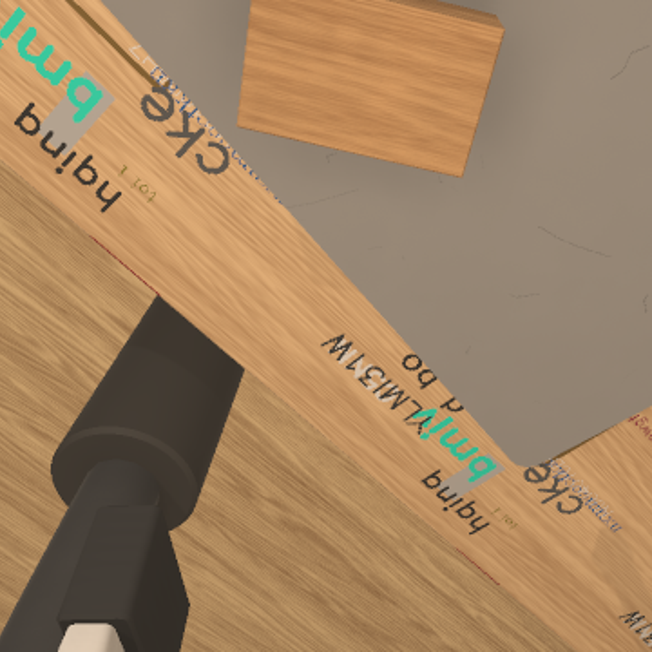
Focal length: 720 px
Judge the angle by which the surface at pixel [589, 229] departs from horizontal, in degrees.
0

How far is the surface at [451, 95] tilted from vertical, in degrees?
90

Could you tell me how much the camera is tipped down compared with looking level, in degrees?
59

